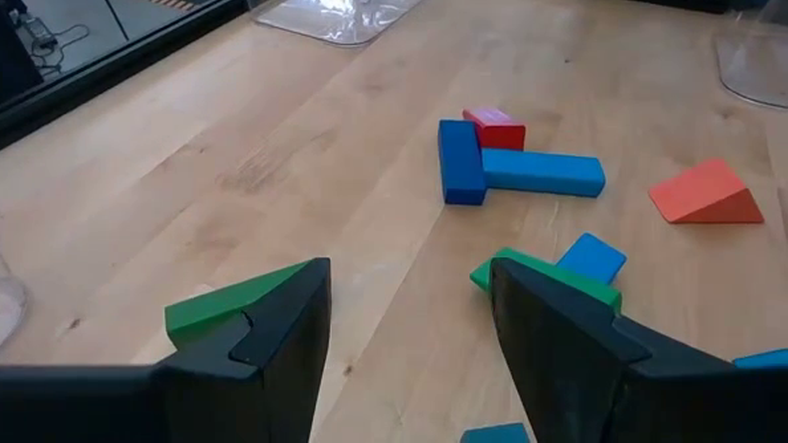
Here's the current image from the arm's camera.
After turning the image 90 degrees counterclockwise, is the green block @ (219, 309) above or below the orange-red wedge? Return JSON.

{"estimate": "below"}

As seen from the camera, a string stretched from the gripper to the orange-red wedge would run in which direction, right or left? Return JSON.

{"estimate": "right"}

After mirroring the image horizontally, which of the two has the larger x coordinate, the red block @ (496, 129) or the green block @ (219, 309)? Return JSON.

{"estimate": "the green block"}

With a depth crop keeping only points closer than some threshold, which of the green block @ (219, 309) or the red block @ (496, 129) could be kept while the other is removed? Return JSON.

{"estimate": "the green block"}

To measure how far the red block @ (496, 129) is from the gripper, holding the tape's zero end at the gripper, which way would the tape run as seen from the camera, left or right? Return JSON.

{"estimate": "right"}

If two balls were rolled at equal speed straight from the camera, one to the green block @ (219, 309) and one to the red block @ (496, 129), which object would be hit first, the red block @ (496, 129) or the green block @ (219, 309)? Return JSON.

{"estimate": "the green block"}

